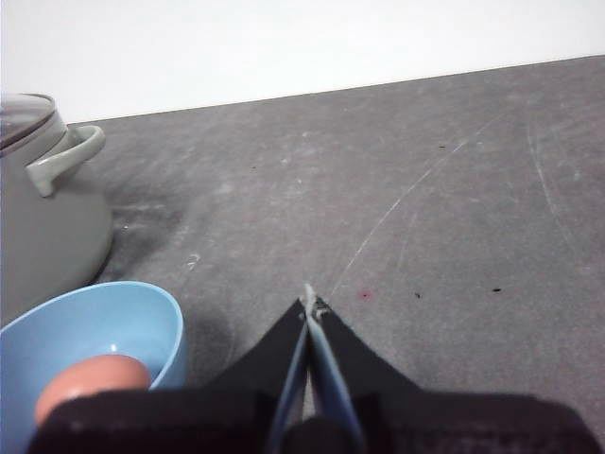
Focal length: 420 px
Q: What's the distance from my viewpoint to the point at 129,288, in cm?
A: 27.1
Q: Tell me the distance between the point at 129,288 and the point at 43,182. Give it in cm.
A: 10.0
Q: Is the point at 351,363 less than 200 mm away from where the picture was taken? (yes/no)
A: yes
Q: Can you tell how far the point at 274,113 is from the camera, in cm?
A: 68.8
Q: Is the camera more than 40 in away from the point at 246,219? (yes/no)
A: no
